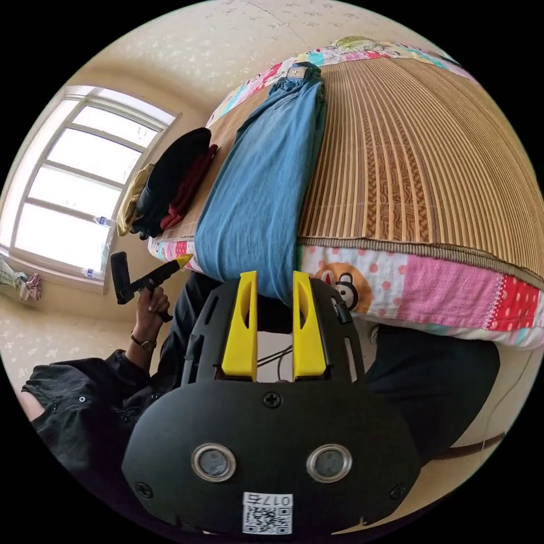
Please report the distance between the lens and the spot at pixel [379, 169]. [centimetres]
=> 14.6 cm
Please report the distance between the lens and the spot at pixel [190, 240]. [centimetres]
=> 39.6 cm
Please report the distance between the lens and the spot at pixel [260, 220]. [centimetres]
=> 23.7 cm
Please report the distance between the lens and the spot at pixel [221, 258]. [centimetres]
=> 28.5 cm
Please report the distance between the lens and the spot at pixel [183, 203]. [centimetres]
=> 47.1 cm
